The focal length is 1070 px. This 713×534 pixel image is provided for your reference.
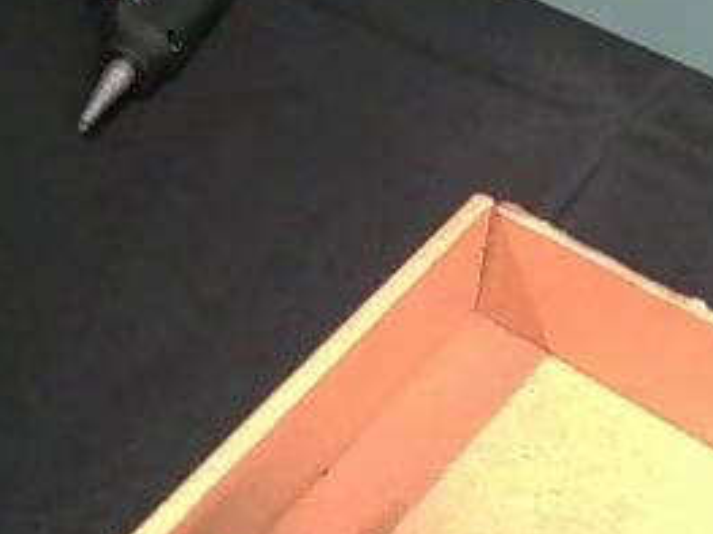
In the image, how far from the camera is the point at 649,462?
265mm

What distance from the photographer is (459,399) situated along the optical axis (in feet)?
0.897

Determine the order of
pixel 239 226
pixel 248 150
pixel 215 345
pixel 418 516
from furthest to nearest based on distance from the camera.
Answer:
pixel 248 150
pixel 239 226
pixel 215 345
pixel 418 516

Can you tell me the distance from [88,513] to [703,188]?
0.205m

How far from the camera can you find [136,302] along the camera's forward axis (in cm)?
29.2

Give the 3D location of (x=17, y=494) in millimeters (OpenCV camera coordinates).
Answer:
(-82, 55, 250)

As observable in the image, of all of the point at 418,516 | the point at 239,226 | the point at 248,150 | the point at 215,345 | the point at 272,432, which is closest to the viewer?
the point at 272,432

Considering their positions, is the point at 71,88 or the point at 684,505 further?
the point at 71,88

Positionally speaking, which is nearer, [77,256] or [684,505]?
[684,505]

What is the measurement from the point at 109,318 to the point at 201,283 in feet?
0.091

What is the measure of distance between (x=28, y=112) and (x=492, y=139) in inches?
5.86

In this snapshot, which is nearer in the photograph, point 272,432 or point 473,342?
point 272,432

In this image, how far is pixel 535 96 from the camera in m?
0.356

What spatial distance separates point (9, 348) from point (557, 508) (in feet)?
0.478

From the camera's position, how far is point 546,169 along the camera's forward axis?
334 millimetres

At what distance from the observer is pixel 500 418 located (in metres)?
0.270

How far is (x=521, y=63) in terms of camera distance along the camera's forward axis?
1.202 ft

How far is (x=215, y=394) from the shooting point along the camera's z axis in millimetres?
273

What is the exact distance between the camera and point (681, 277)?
308 mm

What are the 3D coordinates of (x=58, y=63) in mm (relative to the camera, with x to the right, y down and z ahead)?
(-101, -69, 356)

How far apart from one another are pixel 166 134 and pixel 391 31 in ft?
0.300

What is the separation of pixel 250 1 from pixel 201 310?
0.463ft

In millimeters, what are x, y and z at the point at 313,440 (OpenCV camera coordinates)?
(-10, 39, 242)
